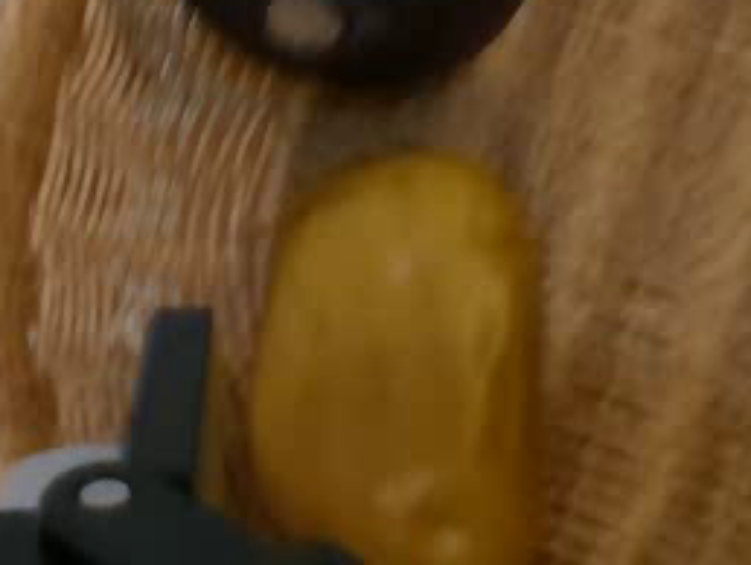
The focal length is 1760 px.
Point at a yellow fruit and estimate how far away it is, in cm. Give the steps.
Pixel: (397, 345)
Opposite edges: (254, 382), (534, 382)
Size in pixels = 534 - 254 = 280 px
True size: about 5.5 cm
Distance = focal length * true size / size in pixels = 1760 * 5.5 / 280 = 34.6 cm
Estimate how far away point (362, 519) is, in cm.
33.2
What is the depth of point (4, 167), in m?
0.369
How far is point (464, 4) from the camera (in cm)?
35.5
